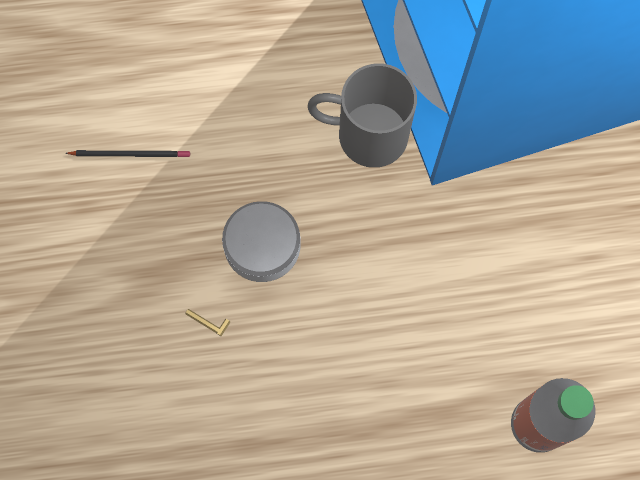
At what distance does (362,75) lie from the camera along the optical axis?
117.2cm

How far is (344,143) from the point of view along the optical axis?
3.996ft

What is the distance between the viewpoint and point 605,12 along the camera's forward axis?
91.7 centimetres

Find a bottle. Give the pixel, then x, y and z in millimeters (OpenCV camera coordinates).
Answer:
(553, 415), at (219, 164, 1015)

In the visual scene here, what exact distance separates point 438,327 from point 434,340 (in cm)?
1.5

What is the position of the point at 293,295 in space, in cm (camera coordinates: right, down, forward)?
(-2.9, 6.1, 119.4)

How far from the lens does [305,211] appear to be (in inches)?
48.08

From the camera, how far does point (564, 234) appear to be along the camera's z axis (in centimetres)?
121.6

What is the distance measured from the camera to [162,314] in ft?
3.89

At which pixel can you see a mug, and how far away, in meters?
(373, 109), 1.252 meters

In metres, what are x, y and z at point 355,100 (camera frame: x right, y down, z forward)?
(0.040, -0.158, 1.228)

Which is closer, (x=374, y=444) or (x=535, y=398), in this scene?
(x=535, y=398)

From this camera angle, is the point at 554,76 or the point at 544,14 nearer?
the point at 544,14

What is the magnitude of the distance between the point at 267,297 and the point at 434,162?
9.62 inches

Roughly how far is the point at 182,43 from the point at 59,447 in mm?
484

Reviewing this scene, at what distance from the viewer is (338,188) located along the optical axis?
1.23 meters

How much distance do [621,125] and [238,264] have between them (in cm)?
47.2

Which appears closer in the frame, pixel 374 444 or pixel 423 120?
pixel 374 444

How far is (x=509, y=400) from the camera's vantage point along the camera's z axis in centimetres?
116.3
